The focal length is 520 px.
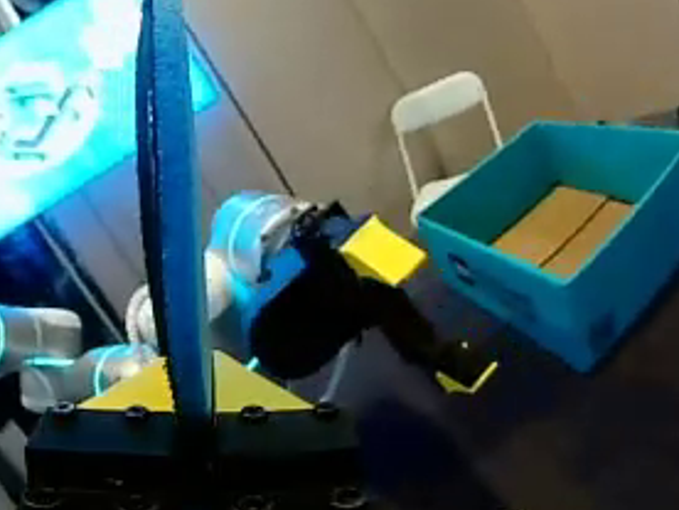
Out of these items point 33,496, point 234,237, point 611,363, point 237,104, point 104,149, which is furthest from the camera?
point 237,104

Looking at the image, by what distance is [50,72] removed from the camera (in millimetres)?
1533

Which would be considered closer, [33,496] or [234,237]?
[33,496]

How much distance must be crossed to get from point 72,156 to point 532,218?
1521mm

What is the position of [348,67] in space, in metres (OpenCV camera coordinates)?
(0.056, -0.764, 2.059)

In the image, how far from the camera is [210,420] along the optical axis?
0.288ft

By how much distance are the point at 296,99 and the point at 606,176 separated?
1509 mm

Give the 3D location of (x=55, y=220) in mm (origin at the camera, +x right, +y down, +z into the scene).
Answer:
(-1206, -122, 1979)

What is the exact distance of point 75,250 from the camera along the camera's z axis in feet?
6.785

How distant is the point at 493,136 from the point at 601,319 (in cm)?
164.2

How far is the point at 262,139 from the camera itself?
6.762ft

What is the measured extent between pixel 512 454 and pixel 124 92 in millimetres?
1686

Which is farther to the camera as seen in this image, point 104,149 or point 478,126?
point 478,126

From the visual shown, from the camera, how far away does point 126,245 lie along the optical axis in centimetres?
210.4

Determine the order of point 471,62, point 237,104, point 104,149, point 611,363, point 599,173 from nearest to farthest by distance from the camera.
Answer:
point 611,363, point 599,173, point 104,149, point 237,104, point 471,62

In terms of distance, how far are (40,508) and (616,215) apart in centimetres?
85.1

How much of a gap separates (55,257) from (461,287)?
1775 mm

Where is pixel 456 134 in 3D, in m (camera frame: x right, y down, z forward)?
(0.540, -0.514, 2.255)

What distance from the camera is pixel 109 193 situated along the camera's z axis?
6.576ft

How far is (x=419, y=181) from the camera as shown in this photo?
2.289 metres

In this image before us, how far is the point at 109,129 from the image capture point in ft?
5.487

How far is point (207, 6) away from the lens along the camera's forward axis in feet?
6.004
